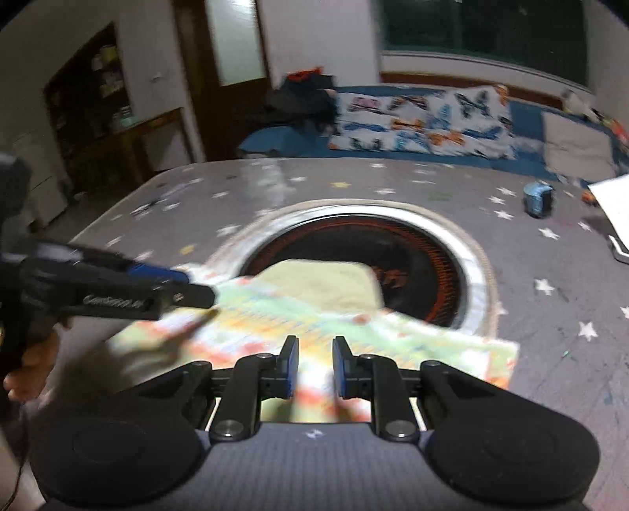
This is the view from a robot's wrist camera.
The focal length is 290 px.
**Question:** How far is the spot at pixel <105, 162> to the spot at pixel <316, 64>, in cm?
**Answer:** About 307.3cm

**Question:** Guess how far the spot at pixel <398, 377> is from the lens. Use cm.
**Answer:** About 8.1cm

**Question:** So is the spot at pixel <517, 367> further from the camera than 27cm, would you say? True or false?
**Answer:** False

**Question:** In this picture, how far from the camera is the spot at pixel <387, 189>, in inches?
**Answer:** About 16.7in

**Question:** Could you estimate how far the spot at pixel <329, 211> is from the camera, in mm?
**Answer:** About 386mm

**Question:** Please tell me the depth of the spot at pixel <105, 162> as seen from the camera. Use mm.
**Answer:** About 2968mm

